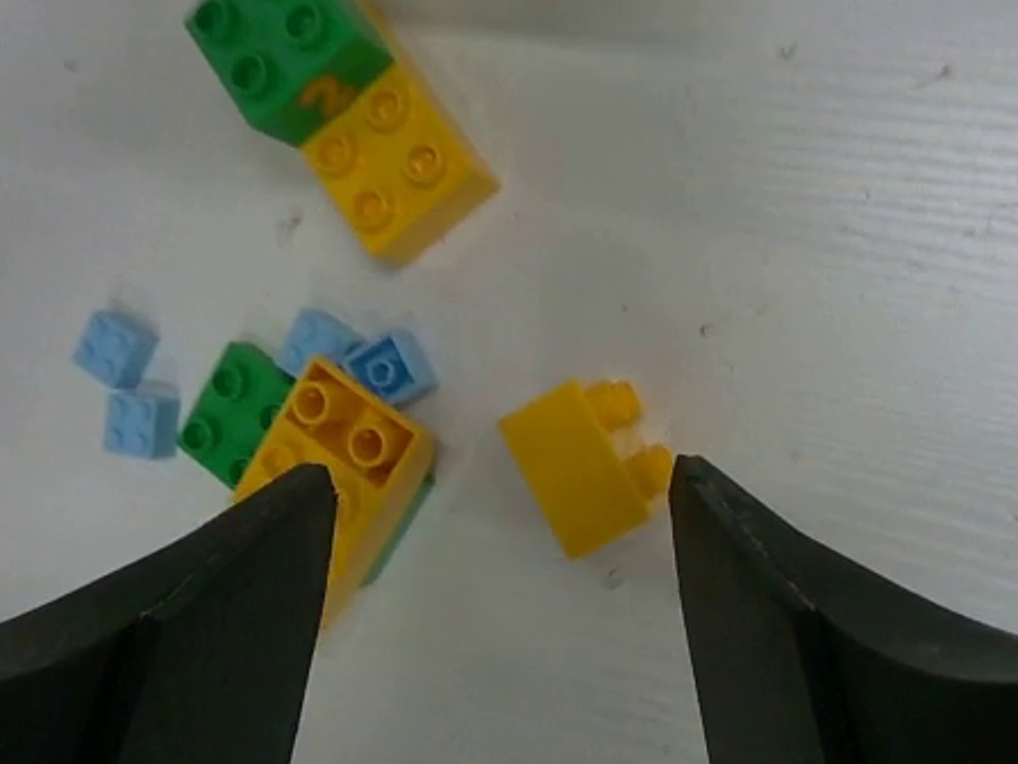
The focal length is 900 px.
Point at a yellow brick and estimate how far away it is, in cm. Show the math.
Pixel: (596, 492)
Edges: (554, 389), (630, 526)
Size in the image = √((630 - 554)² + (526 - 389)²) = 157 px
Physical size ≈ 3.1 cm
Distance from the camera = focal length × physical size / size in the image = 900 × 3.1 / 157 = 17.8 cm
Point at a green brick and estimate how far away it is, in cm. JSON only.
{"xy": [291, 48], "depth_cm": 18.9}
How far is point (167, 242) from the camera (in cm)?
24.3
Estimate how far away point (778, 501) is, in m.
0.197
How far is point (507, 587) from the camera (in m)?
0.215
